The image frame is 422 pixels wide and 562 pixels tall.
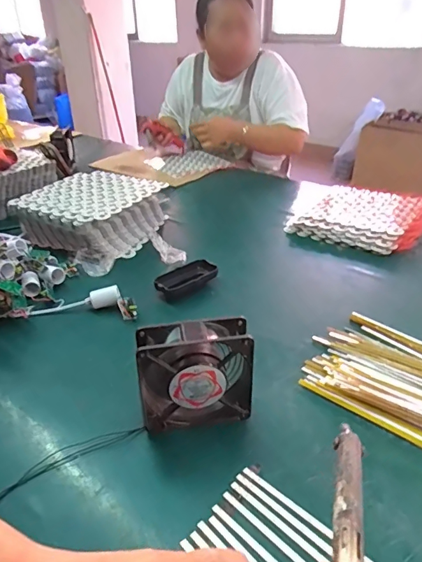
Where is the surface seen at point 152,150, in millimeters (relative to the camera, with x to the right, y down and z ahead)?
(-191, -423, 1430)

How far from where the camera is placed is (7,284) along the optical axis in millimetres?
665

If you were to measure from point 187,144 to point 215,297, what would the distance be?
0.997 metres

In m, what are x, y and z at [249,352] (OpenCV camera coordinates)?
(0.040, 0.075, 0.459)

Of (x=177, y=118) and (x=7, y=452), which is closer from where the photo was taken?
(x=7, y=452)

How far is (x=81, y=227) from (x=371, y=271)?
0.541m

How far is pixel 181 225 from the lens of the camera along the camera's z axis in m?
1.098

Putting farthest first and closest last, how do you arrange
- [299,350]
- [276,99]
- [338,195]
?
[276,99] > [338,195] > [299,350]

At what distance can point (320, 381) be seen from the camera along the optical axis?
0.545 metres

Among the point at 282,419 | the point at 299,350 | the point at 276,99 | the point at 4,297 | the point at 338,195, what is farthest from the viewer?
the point at 276,99

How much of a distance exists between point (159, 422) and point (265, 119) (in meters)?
1.164

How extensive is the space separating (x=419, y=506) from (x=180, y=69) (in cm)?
145.2

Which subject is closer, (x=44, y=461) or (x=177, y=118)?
(x=44, y=461)

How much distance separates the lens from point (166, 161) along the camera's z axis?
1504mm

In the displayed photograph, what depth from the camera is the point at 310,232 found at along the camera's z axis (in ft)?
3.039

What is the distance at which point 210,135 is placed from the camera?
1.340 metres

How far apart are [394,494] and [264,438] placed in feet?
0.444

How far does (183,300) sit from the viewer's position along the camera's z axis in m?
0.737

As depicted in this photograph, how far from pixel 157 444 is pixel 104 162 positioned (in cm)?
121.1

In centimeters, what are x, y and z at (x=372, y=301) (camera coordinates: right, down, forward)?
(26.0, 3.3, 71.1)

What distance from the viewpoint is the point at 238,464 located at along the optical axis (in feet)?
1.479

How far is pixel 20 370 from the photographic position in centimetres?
61.3

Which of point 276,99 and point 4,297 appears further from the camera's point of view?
point 276,99
